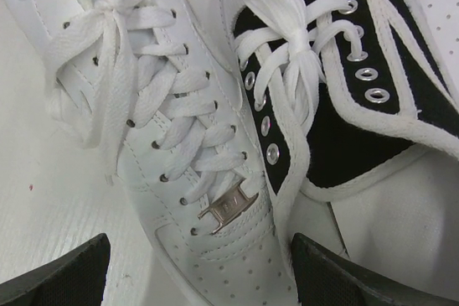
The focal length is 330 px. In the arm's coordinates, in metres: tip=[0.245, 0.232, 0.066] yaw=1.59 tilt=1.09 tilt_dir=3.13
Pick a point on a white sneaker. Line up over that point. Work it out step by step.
White sneaker: pixel (138, 85)
Where the gripper would land: (198, 243)
Gap right in the picture ≈ -0.024 m
Gap up in the picture ≈ 0.054 m
Picture right, in the arm's axes = (cos(yaw), sin(yaw)) = (cos(1.59), sin(1.59)) = (-0.019, 1.000)
Picture up, in the arm's axes = (-sin(yaw), cos(yaw)) = (-1.000, -0.019)
Move = gap right · picture right + gap up · picture up = -0.024 · (-0.019, 1.000) + 0.054 · (-1.000, -0.019) = (-0.054, -0.025) m
Goal = tip + move = (0.245, 0.232) + (-0.054, -0.025) = (0.191, 0.207) m
Distance to move = √((-0.054)² + (-0.025)²) = 0.060 m
Already lined up (within 0.02 m)? 0.060 ≥ 0.02, so no
